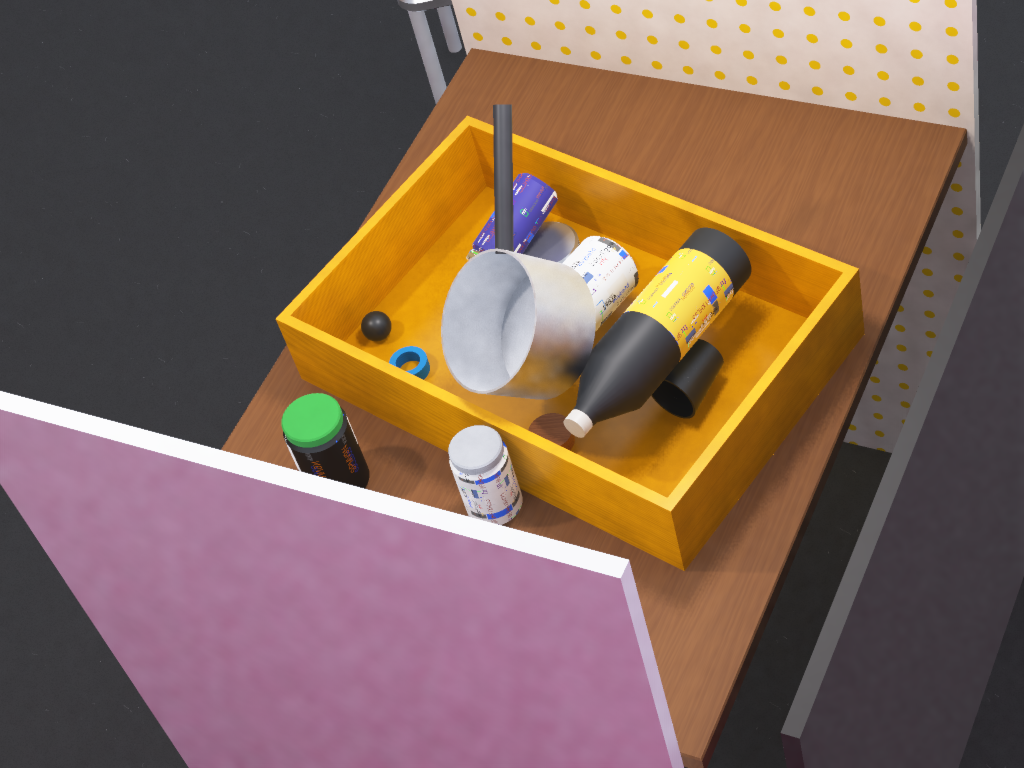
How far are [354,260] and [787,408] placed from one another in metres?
0.597

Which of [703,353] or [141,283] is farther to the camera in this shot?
[141,283]

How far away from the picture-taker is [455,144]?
8.661ft

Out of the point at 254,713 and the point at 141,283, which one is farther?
the point at 141,283

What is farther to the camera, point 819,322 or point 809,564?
point 809,564

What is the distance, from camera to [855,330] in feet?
7.956

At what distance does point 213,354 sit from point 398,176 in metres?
1.035

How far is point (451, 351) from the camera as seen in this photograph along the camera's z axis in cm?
237.9

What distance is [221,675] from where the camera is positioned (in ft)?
7.662

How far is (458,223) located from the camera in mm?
2703

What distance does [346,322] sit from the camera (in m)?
2.595

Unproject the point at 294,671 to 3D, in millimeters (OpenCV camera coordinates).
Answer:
(-243, 321, 2229)

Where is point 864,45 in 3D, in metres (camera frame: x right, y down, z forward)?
(0.459, -0.441, 2.596)

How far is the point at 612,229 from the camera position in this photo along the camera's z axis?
2.615m

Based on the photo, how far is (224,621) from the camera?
2.201m

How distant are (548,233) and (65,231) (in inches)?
66.45

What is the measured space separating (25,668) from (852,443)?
1.432m
